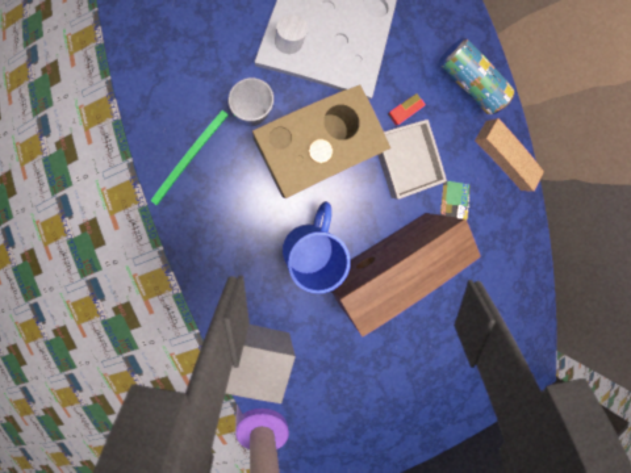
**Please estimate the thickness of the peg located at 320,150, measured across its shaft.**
Approx. 27 mm

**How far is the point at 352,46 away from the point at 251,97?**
Approx. 169 mm

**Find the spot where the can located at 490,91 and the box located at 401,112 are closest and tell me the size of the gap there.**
Approx. 64 mm

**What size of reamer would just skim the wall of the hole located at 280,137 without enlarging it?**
Approx. 28 mm

